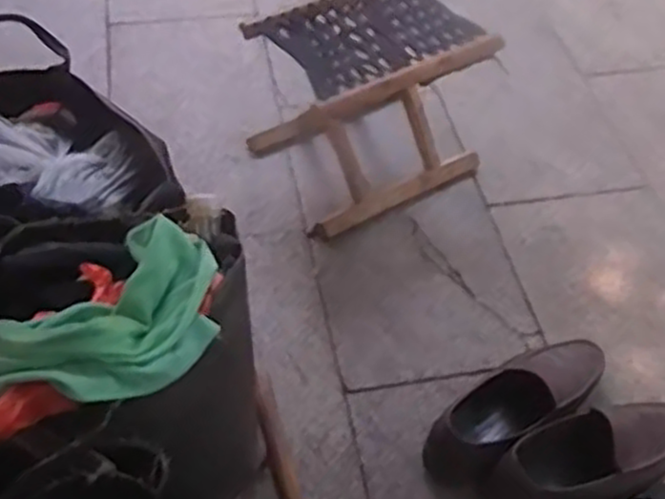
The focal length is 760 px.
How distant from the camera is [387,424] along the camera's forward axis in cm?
97.9

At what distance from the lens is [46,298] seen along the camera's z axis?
0.817 meters

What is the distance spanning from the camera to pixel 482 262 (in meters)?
1.150

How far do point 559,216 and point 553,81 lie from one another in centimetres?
30.8

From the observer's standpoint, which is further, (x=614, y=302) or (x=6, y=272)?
(x=614, y=302)

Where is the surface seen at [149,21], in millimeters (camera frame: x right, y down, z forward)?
(-363, -452, 1533)

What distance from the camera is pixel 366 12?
113.9cm

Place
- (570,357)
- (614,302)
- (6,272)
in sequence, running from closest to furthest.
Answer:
(6,272) → (570,357) → (614,302)

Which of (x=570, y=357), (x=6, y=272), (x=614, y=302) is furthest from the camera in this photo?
(x=614, y=302)

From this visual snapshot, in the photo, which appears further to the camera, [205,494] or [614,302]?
[614,302]

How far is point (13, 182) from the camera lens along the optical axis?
0.951m

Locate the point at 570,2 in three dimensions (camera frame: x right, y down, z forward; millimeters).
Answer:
(488, -506, 1573)

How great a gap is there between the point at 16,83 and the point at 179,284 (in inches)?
17.86

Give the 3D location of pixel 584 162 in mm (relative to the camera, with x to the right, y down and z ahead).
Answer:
(426, -146, 1289)

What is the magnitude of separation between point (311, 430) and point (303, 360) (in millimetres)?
107

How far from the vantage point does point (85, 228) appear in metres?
0.858

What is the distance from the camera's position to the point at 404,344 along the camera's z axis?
1.051 metres

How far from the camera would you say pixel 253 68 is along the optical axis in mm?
1405

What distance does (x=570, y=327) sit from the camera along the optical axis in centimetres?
108.2

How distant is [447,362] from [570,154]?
1.592 ft

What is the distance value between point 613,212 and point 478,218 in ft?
0.727

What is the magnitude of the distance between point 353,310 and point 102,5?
35.49 inches
